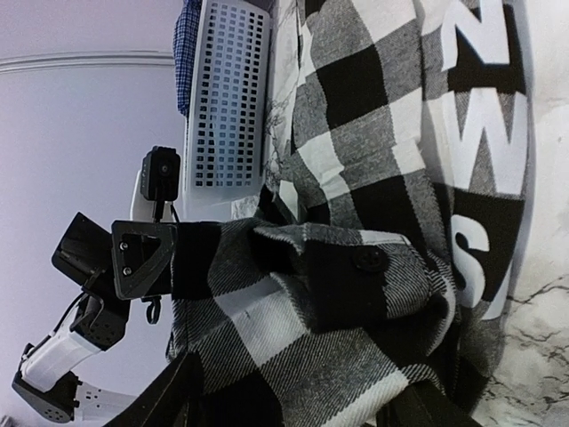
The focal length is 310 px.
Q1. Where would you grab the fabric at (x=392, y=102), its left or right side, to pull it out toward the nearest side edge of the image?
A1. right

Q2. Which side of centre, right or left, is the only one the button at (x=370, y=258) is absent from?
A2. left

